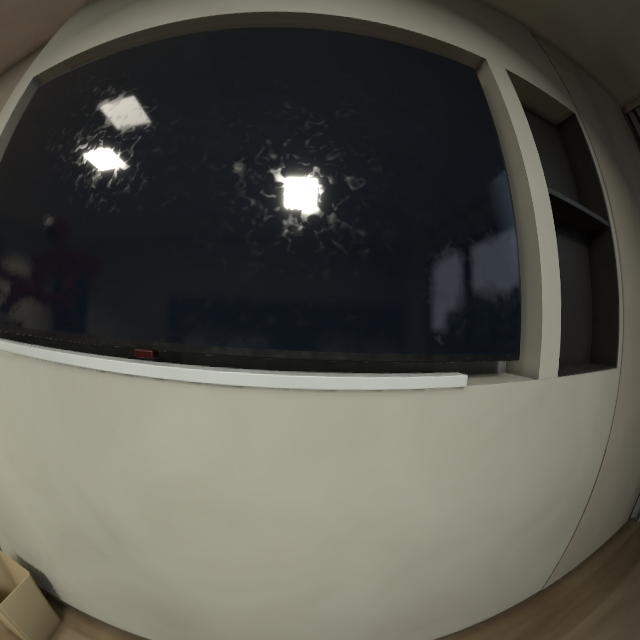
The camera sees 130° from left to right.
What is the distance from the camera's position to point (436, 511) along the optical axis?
45.6 cm

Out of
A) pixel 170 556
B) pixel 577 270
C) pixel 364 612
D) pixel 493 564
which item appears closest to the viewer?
pixel 170 556

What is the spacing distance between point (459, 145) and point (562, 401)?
0.66 metres

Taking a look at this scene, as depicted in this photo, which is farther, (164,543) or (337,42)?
(337,42)

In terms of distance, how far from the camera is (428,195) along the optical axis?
485 millimetres

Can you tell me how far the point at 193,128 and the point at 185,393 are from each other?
510mm

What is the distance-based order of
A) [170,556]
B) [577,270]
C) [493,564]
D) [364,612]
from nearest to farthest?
[170,556] → [364,612] → [493,564] → [577,270]

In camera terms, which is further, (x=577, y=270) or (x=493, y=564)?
(x=577, y=270)

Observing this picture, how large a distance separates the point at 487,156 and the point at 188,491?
0.95 m

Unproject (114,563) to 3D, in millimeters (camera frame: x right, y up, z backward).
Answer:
(-514, -609, -375)

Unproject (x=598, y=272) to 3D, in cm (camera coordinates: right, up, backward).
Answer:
(96.0, 16.4, -62.1)

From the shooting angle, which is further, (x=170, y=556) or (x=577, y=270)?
(x=577, y=270)

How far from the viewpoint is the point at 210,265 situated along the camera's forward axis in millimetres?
441

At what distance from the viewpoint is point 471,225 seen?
0.49 metres

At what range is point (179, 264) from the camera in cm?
43.6

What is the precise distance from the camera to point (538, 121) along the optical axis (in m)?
0.66

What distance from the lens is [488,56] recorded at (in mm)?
508

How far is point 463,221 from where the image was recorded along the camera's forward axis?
49.2cm

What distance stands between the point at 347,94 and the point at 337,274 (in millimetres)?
415

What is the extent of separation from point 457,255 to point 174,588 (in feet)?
3.26

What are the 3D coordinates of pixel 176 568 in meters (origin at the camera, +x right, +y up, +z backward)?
(-0.321, -0.556, -0.395)

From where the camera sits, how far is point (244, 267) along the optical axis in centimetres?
44.7

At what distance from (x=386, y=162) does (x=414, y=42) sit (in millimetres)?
566
